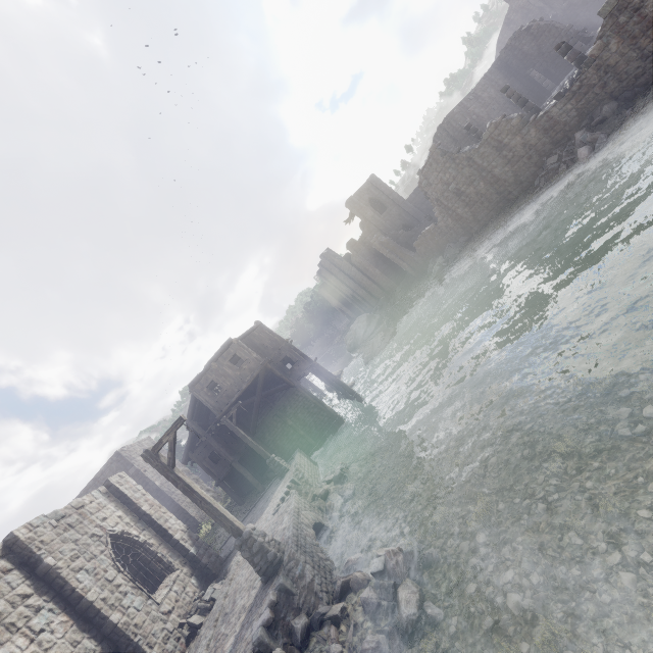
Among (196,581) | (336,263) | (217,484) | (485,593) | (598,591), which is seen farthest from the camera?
(336,263)

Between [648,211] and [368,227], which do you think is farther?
[368,227]

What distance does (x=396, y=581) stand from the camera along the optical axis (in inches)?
269

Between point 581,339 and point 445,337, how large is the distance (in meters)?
10.5

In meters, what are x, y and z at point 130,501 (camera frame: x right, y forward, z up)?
(-8.95, 14.88, -7.97)

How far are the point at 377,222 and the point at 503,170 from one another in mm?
23156

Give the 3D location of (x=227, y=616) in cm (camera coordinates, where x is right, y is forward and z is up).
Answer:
(-292, 958, -852)

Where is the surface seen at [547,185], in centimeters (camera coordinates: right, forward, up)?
(1325, 1958, 847)

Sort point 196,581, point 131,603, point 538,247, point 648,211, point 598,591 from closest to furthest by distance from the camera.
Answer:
point 598,591, point 648,211, point 131,603, point 196,581, point 538,247

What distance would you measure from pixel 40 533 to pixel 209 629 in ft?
20.7

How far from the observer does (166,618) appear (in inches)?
457

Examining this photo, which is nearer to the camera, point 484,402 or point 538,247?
point 484,402

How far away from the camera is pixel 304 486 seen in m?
15.7

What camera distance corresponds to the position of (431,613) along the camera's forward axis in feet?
19.0

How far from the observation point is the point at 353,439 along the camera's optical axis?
1870cm

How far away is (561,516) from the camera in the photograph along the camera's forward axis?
5.35m

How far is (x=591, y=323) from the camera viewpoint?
844 centimetres

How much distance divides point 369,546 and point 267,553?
2.82 meters

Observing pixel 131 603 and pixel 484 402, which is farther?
pixel 131 603

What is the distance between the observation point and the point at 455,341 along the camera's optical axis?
16797 millimetres

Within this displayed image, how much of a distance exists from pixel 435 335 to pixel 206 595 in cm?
1736

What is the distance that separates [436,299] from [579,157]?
1352 cm

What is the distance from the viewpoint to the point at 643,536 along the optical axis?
14.0ft
